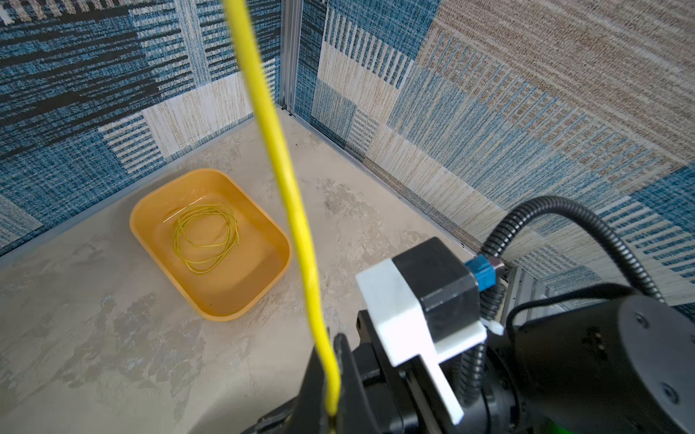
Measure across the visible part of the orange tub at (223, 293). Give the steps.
Actual span ≈ 24.3 cm
Opposite edges: (163, 185), (262, 296)
Apparent span = sqrt((262 - 163)^2 + (296 - 185)^2) = 149 px
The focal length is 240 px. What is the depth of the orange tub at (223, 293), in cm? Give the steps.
Distance from the camera = focal length * actual span / apparent span = 240 * 24.3 / 149 = 39.1 cm
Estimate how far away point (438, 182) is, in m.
0.58
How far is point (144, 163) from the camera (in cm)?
49.5
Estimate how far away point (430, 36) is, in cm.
42.2
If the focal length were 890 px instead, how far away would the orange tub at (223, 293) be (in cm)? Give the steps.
Distance from the camera = focal length * actual span / apparent span = 890 * 24.3 / 149 = 145.1 cm
